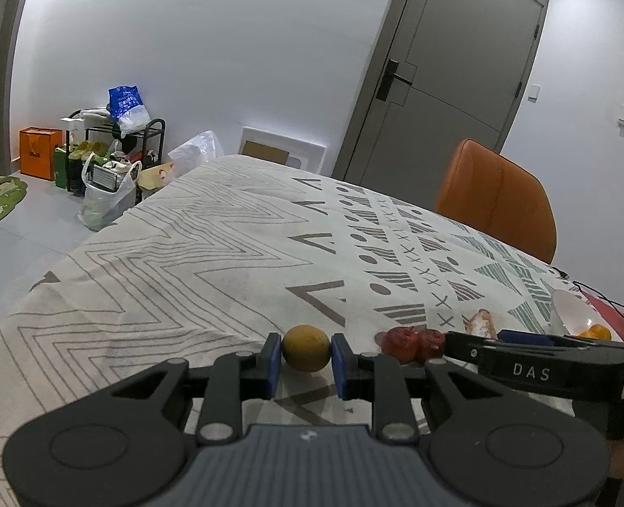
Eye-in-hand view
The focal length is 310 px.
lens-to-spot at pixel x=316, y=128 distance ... 5.1 feet
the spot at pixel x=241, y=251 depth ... 0.8 feet
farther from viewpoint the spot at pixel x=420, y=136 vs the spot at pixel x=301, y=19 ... The spot at pixel x=420, y=136
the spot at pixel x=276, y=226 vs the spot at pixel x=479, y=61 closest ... The spot at pixel x=276, y=226
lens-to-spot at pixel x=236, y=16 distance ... 4.1 feet
